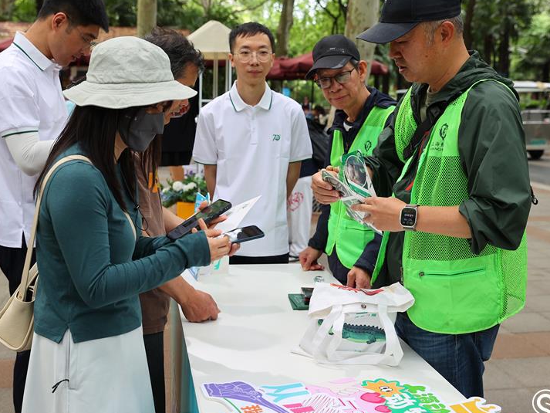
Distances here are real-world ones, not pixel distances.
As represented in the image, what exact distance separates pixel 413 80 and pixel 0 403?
299cm

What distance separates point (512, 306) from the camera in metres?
1.80

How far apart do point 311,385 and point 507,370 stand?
2.81 metres

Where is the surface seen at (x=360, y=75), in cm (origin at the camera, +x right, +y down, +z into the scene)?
(41, -63, 290)

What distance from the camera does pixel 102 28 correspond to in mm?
2747

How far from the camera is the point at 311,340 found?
1.94 metres

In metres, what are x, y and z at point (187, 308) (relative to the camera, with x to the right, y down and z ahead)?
(-0.32, 0.37, 2.25)

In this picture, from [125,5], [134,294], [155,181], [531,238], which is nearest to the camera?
[134,294]

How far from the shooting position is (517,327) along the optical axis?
16.2ft

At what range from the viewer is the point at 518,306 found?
1806mm

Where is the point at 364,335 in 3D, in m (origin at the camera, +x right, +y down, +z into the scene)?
(0.28, 0.40, 1.89)

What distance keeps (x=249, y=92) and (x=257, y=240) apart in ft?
2.71

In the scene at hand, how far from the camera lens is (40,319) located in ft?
5.56

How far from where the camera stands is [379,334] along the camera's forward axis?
1892mm

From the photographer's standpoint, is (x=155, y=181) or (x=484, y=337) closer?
(x=484, y=337)

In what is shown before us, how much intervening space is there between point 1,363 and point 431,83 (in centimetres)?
348

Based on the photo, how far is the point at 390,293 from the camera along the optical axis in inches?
73.0

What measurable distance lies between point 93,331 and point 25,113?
1230 mm

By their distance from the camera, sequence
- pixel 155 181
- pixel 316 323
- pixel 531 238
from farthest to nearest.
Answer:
pixel 531 238 → pixel 155 181 → pixel 316 323

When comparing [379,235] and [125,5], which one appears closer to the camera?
[379,235]

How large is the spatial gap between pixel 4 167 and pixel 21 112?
0.26 m

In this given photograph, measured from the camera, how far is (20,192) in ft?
8.51

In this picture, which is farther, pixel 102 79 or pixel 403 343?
pixel 403 343
